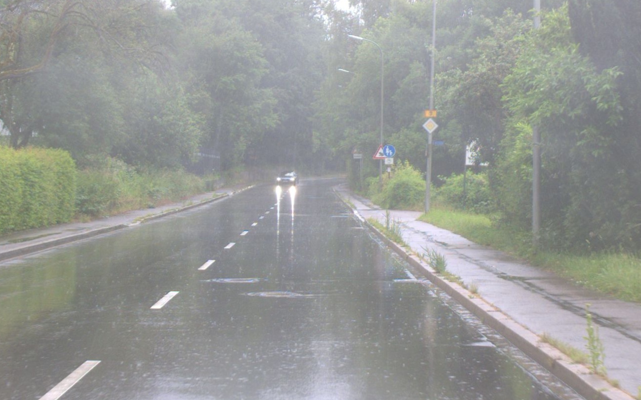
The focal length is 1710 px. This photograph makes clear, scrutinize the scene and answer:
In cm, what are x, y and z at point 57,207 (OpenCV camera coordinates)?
(-718, 22, 4662)

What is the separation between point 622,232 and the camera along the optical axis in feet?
88.7

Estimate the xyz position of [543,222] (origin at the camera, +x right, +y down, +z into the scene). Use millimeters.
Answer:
(4738, 476, 36385)

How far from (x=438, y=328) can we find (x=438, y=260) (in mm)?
29367

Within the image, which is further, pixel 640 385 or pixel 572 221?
pixel 572 221

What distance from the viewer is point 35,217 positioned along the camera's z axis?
4372cm

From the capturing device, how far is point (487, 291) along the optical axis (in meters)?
21.6

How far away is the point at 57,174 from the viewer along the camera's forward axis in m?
46.3

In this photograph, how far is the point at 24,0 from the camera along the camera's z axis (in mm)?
60073

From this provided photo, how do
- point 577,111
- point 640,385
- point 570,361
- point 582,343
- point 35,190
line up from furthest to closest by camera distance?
point 35,190
point 577,111
point 582,343
point 570,361
point 640,385

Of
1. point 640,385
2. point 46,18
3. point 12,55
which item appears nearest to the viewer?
point 640,385

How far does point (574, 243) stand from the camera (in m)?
30.4

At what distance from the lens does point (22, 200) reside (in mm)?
41074

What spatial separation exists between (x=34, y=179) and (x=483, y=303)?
23706 millimetres

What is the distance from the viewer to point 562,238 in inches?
1180

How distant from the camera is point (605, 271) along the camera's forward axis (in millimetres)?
23863

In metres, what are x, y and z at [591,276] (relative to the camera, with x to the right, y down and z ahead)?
(3.87, 1.08, 24.43)

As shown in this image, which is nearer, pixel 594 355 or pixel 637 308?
pixel 594 355

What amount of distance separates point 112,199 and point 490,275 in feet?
112

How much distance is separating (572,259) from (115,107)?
41.3 metres

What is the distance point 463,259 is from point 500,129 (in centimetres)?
1626

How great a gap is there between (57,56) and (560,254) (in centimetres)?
4063

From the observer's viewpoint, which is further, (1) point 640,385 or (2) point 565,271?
(2) point 565,271
